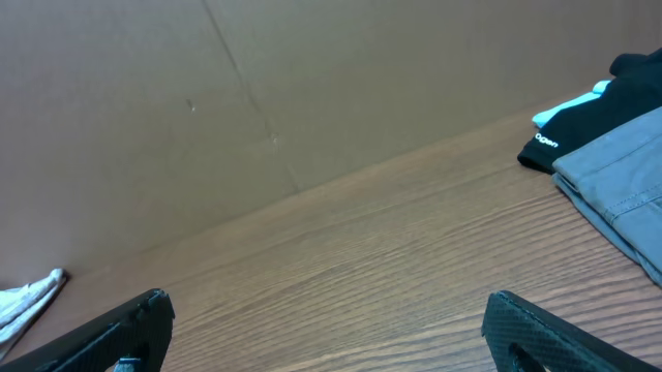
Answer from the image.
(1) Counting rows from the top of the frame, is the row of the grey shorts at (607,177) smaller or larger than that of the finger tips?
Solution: smaller
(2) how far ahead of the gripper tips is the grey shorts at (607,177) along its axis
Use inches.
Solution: 8.6
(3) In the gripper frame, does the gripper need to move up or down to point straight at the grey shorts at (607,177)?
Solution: down
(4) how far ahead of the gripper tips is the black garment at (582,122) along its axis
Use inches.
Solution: 12.8
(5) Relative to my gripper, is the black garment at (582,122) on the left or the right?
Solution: right
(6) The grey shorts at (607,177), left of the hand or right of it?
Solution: right
